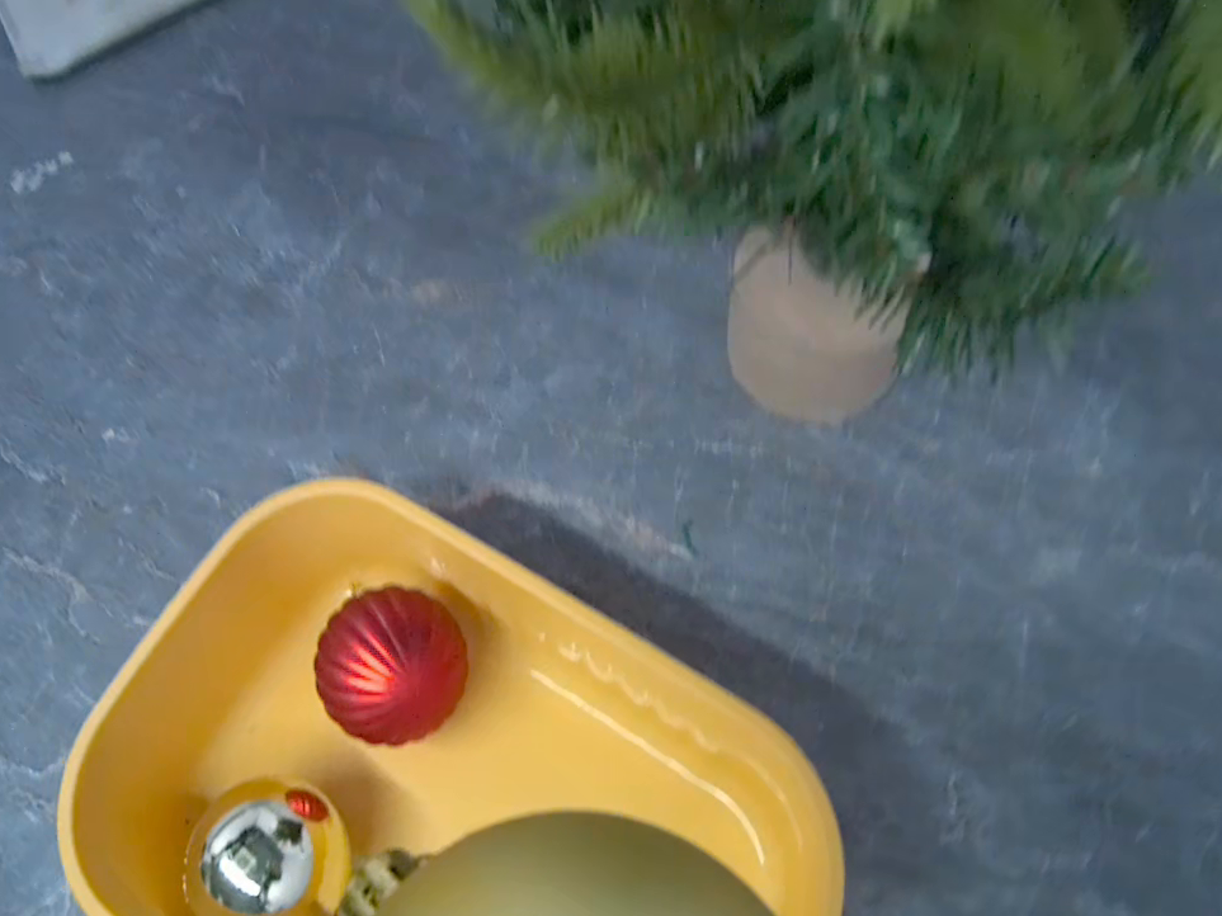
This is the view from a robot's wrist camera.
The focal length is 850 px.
Operator: Imagine wiping the image blank with a sideways stroke beginning at the right border. Does the red ornament near x=395, y=646 vanish ahead of the centre point?
[A] yes
[B] no
Robot: [B] no
Operator: If you covered the half of the photo that doesn't show the red ornament near x=395, y=646, which half would stay visible, right or left?
[A] right
[B] left
Robot: [B] left
